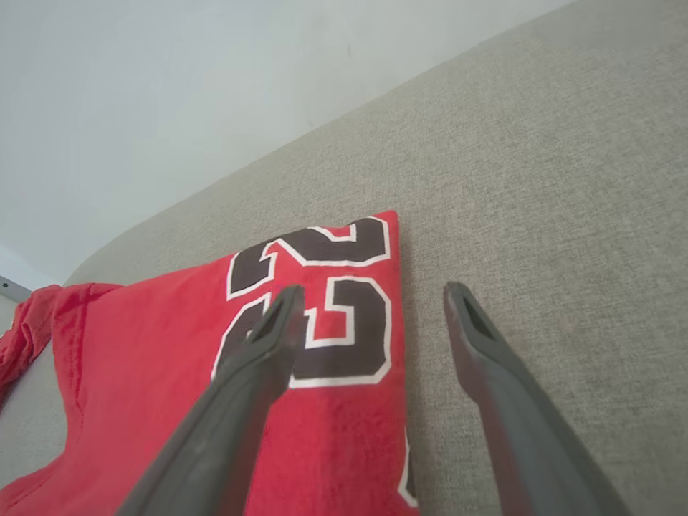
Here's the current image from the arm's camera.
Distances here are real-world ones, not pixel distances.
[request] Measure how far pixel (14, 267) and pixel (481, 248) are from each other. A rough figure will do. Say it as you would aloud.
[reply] One thousand three hundred forty-four millimetres
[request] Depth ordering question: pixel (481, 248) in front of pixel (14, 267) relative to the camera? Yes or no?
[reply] Yes
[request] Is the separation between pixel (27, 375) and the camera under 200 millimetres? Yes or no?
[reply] No
